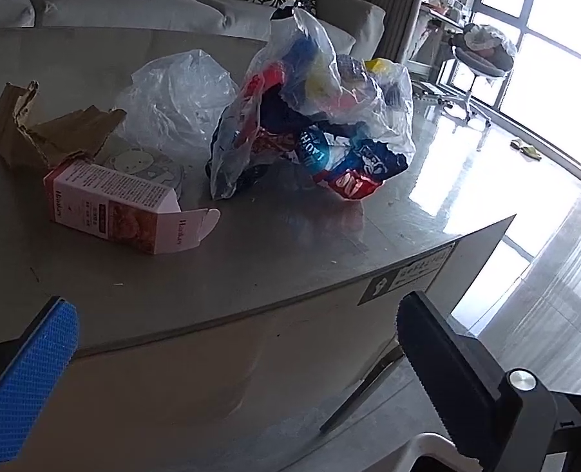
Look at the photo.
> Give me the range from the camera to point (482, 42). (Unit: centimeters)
274.0cm from the camera.
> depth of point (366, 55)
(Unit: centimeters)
Close to 193.8cm.
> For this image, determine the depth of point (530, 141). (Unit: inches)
Its depth is about 120.4in.
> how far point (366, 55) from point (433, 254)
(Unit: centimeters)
Around 191.9cm.
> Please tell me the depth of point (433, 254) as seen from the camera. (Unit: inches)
That's 12.2in.
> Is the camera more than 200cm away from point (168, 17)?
no
